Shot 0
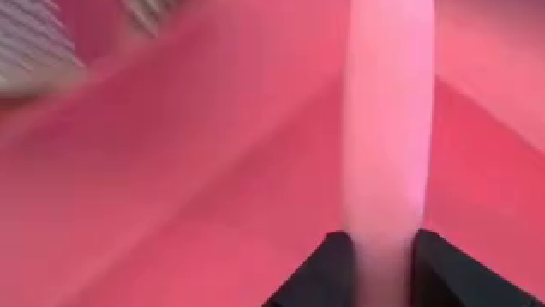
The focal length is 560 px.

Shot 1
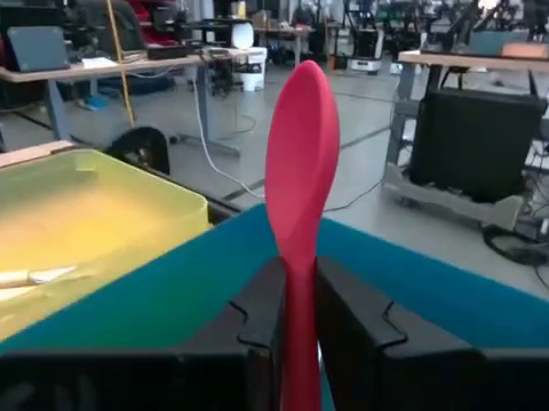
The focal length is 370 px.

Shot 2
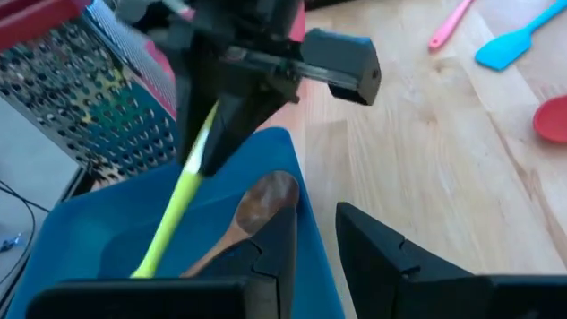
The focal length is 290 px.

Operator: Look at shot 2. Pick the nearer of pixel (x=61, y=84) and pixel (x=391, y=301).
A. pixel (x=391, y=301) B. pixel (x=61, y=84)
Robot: A
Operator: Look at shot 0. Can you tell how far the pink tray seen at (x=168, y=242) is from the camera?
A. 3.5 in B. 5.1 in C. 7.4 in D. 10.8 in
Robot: C
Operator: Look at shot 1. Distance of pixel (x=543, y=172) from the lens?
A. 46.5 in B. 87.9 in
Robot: B
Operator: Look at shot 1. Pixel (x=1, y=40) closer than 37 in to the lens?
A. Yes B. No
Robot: B
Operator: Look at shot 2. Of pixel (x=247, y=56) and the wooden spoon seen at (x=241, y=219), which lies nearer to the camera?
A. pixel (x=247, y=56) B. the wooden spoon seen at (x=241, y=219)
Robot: A
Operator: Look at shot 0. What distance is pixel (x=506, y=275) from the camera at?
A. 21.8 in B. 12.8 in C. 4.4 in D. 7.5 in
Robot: D
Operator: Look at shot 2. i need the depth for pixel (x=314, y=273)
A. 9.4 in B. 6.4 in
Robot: A
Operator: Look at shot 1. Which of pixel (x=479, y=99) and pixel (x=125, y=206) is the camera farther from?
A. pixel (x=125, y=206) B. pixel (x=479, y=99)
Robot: B
